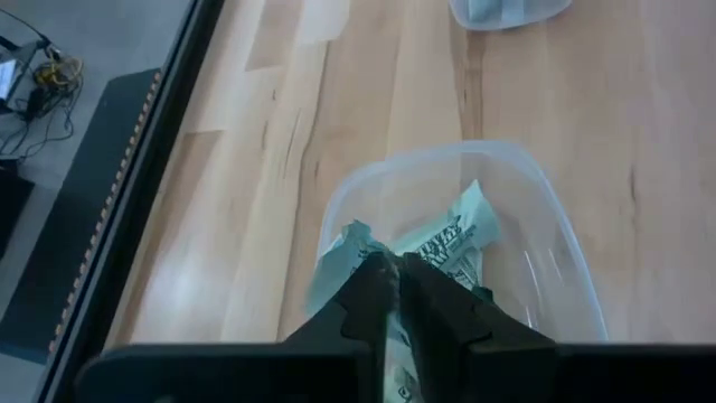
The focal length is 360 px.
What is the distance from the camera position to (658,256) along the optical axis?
0.480ft

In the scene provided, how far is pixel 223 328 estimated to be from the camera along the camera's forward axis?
0.21 m

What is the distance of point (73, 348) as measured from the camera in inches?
9.03

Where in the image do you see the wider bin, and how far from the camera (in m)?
[537,213], 0.170 m

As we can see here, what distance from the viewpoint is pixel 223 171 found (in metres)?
0.26

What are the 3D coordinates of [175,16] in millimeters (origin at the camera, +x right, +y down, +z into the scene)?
(-1050, -1064, 2024)

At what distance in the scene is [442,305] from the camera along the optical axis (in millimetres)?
71

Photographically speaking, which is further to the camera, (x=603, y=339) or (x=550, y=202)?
(x=550, y=202)

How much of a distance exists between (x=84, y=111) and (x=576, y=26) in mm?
2531

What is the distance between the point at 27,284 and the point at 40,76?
4.634ft

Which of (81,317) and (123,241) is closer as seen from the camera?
(81,317)

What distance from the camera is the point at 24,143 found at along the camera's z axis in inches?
85.15

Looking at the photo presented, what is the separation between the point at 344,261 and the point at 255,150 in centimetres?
16.4

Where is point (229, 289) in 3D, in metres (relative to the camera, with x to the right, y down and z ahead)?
(-0.080, 0.051, 0.220)

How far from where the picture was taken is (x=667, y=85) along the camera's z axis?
0.553ft

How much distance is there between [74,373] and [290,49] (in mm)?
266

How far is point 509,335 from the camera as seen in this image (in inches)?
2.37

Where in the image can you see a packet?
(394, 347)
